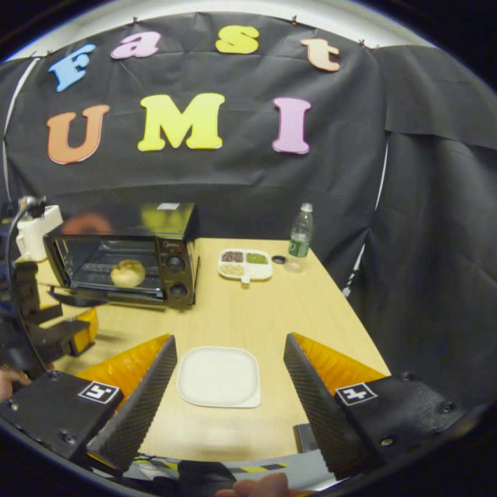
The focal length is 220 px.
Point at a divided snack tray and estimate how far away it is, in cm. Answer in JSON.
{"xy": [243, 264], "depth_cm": 64.1}
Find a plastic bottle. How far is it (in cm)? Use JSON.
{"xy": [301, 230], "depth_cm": 59.0}
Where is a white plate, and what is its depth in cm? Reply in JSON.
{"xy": [218, 375], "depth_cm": 33.4}
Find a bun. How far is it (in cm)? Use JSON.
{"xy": [129, 273], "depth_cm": 50.4}
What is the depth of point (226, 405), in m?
0.274
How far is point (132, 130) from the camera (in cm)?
74.3
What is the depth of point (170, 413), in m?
0.252
